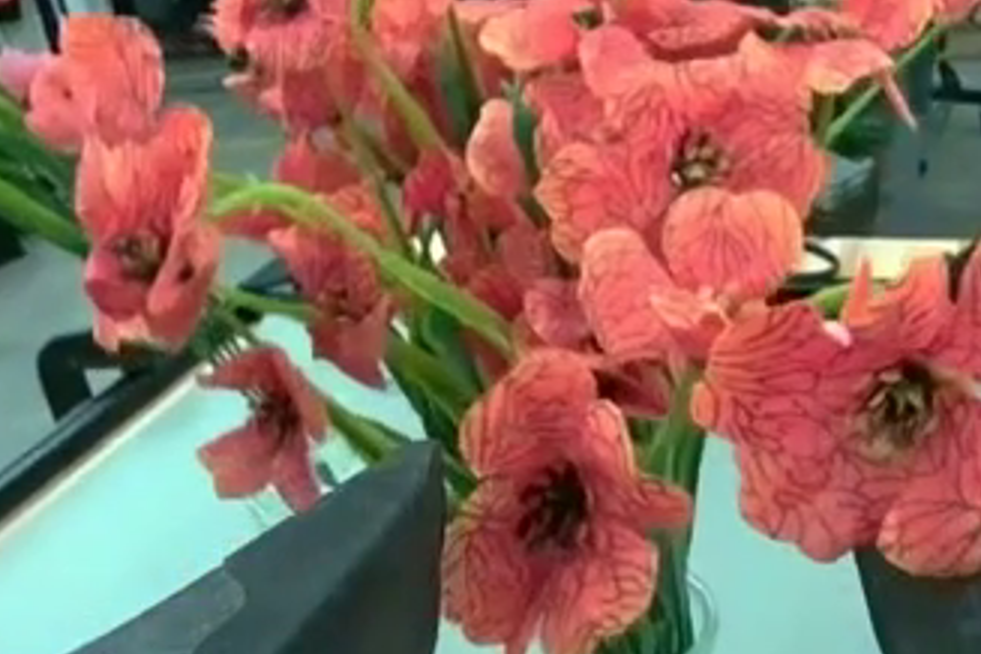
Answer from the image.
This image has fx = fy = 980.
Please find the distance between the red flower @ (886, 460) and the gripper's fingertips.
=> around 0.03 metres
